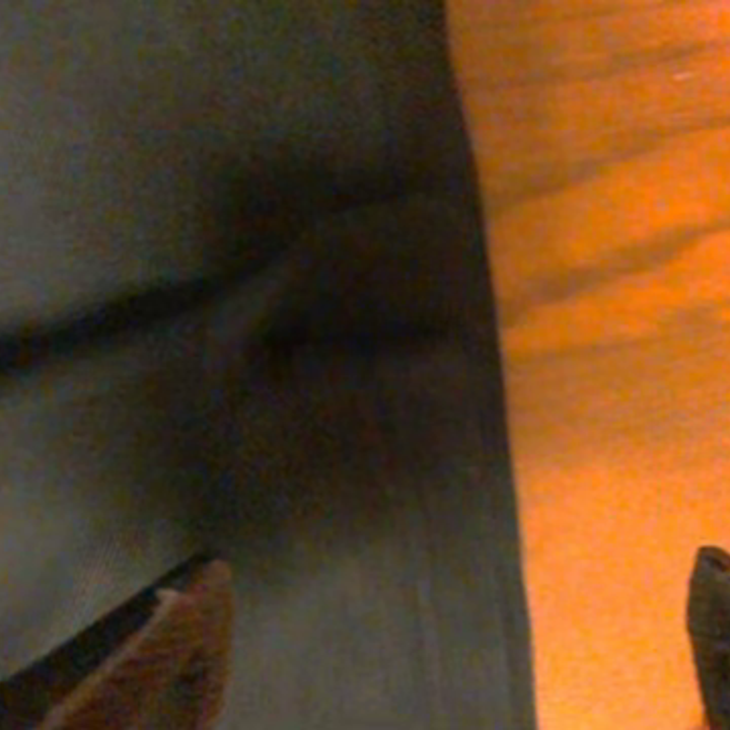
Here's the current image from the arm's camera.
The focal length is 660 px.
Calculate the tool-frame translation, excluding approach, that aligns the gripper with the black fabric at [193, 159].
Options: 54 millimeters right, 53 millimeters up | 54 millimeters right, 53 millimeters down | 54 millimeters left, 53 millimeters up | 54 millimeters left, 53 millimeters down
54 millimeters left, 53 millimeters up

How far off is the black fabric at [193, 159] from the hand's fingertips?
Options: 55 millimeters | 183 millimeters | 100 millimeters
100 millimeters

